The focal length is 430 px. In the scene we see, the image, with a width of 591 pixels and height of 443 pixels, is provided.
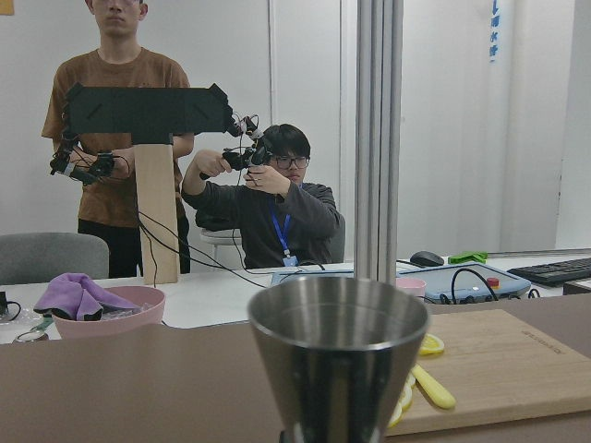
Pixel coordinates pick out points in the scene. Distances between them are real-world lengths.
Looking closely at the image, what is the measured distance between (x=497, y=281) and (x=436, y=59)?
198.0 centimetres

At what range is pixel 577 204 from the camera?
86.26 inches

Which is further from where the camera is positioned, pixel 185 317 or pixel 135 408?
pixel 185 317

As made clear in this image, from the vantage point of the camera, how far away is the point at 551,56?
2152mm

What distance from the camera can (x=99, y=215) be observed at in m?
1.531

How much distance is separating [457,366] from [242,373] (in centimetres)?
25.4

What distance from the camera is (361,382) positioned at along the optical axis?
0.507 feet

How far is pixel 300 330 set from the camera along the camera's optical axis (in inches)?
8.02

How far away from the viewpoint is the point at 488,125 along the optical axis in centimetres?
246.5

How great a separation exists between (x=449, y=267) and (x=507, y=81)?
1.673m

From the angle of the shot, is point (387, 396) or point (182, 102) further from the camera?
point (182, 102)

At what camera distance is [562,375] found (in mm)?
476

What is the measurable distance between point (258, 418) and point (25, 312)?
815mm

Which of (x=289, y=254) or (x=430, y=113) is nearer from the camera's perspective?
(x=289, y=254)

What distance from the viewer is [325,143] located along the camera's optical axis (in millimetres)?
2572

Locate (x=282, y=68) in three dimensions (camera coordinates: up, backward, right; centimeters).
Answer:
(88.7, -245.4, -7.9)

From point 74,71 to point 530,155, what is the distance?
2.206 meters

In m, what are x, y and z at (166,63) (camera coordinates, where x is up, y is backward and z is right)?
(0.609, -1.625, -0.489)

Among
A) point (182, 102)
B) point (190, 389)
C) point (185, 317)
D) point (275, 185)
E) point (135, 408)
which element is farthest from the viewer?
point (275, 185)

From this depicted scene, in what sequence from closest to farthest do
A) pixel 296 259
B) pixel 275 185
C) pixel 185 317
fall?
pixel 185 317 < pixel 275 185 < pixel 296 259

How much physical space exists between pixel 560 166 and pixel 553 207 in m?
0.208

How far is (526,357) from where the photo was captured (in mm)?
517

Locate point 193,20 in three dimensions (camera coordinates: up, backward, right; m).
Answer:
(1.102, -2.324, -0.555)
